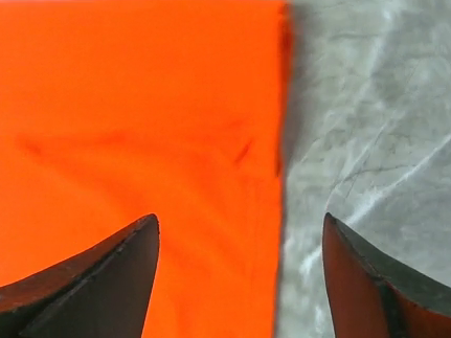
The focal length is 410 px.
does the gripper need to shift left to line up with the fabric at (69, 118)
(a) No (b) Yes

(b)

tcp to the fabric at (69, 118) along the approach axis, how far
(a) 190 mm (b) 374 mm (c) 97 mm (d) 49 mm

(c)

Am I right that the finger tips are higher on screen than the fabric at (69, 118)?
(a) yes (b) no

(b)

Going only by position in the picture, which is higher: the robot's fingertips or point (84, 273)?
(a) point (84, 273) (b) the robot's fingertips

(b)

